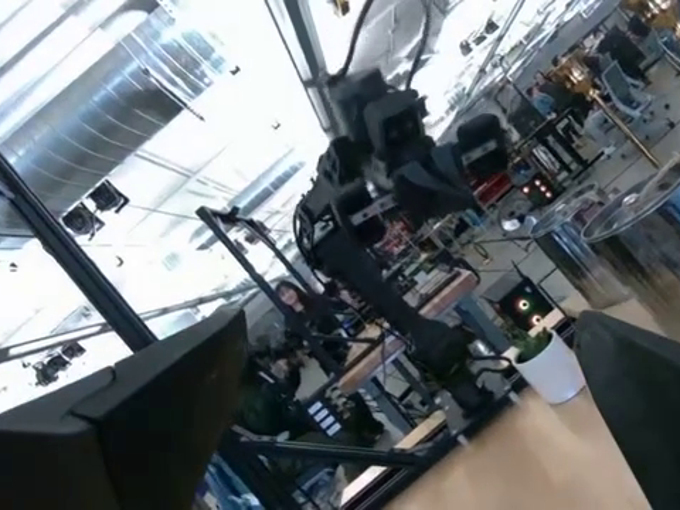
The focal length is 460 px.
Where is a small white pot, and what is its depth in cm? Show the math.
Location: (553, 374)
Edge pixels: (539, 354), (575, 395)
Apparent size = sqrt((575 - 539)^2 + (395 - 354)^2) = 55 px
True size: about 7.3 cm
Depth = focal length * true size / apparent size = 460 * 7.3 / 55 = 61.1 cm
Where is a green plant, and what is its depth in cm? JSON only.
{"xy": [531, 344], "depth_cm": 65.2}
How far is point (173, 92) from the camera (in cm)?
279.3
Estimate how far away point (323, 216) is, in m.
0.728
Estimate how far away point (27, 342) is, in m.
3.745
